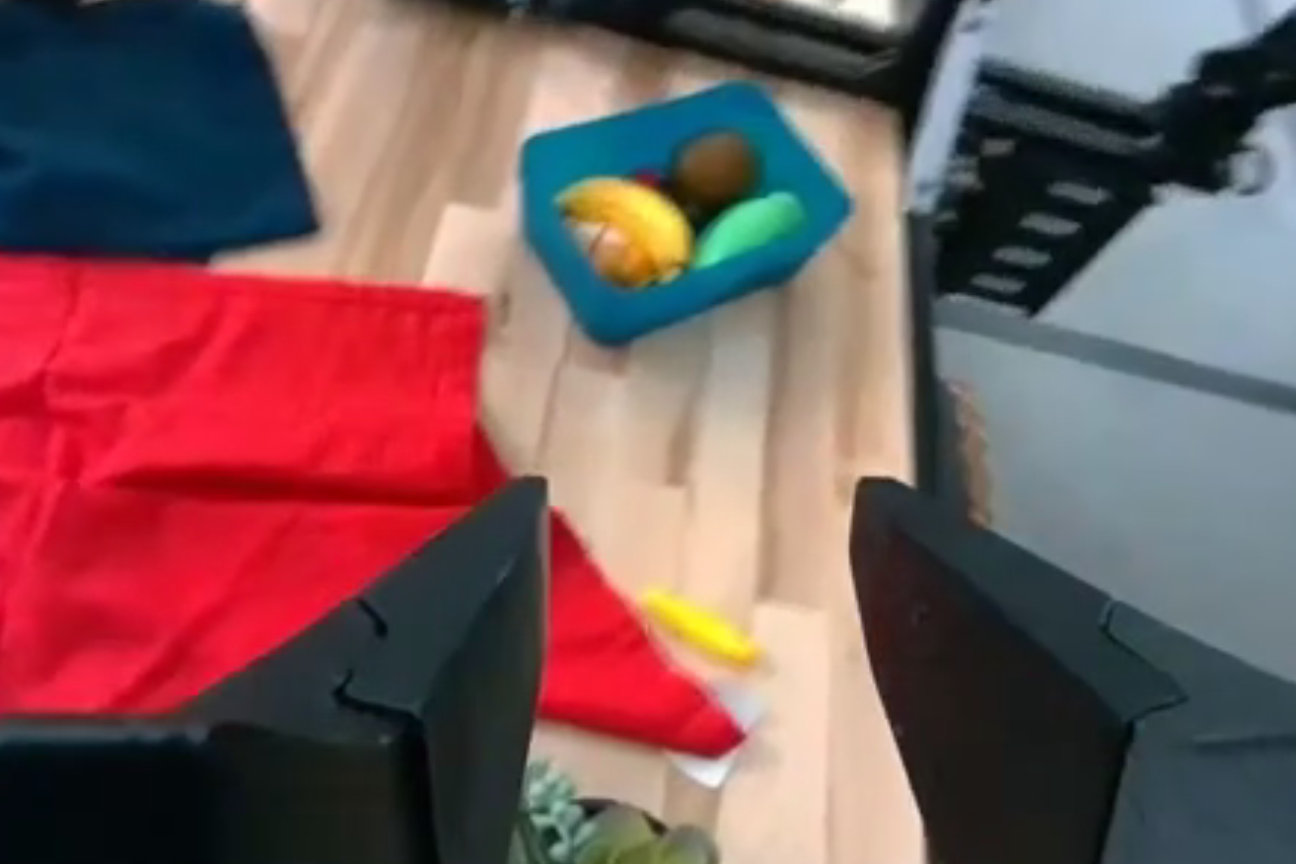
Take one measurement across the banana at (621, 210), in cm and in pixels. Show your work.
Actual size ≈ 8.2 cm
Opposite edges: (581, 184), (690, 255)
Size in the image = √((690 - 581)² + (255 - 184)²) = 130 px
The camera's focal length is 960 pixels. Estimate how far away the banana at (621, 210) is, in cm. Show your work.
Distance = focal length × actual size / size in the image = 960 × 8.2 / 130 = 60.6 cm
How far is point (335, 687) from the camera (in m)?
0.060
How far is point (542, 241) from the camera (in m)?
0.589
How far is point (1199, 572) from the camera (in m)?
1.686
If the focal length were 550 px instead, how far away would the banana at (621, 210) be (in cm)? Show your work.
Distance = focal length × actual size / size in the image = 550 × 8.2 / 130 = 34.7 cm
